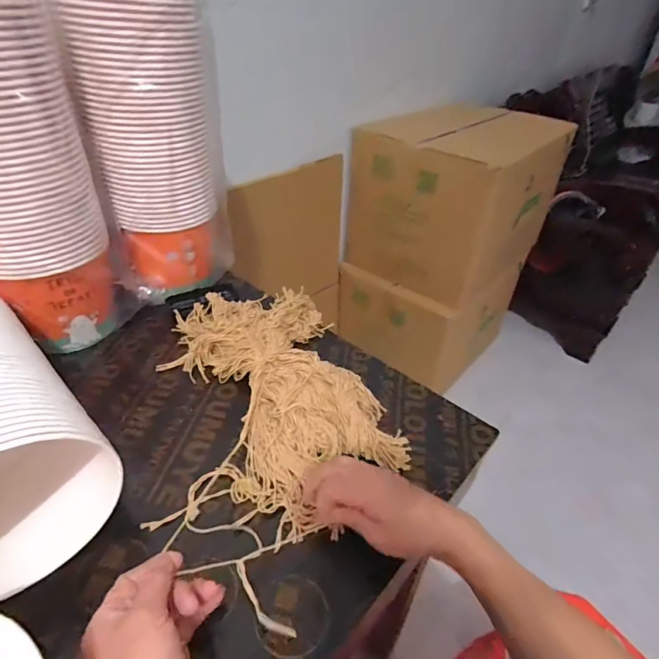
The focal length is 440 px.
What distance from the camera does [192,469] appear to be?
0.473 metres

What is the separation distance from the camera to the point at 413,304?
4.807 ft

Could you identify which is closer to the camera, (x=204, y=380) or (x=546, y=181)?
(x=204, y=380)

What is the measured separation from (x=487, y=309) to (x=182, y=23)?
4.341 ft

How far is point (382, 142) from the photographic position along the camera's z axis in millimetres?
1245

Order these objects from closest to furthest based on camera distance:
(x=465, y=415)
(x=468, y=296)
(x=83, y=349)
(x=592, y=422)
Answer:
1. (x=465, y=415)
2. (x=83, y=349)
3. (x=468, y=296)
4. (x=592, y=422)

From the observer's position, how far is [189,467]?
47.5cm

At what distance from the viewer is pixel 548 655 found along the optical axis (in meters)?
0.335

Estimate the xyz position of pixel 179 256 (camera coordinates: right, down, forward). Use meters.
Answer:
(-0.230, -0.112, 0.668)

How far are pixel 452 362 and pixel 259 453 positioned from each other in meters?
1.191

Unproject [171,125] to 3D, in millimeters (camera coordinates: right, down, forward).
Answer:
(-204, -263, 561)

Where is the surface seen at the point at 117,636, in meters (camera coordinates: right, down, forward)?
(-0.137, 0.199, 0.282)

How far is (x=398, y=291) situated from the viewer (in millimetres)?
1464

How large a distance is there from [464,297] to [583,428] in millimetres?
776

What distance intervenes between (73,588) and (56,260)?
1.143 ft

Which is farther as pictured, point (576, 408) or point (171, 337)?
point (576, 408)

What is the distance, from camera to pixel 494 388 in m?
1.677

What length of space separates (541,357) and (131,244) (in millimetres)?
1702

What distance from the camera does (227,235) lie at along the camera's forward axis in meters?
0.739

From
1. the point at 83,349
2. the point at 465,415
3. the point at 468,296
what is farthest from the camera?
the point at 468,296

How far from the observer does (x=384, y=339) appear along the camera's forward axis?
1560mm

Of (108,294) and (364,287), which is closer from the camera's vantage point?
(108,294)

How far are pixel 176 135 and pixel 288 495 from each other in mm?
469
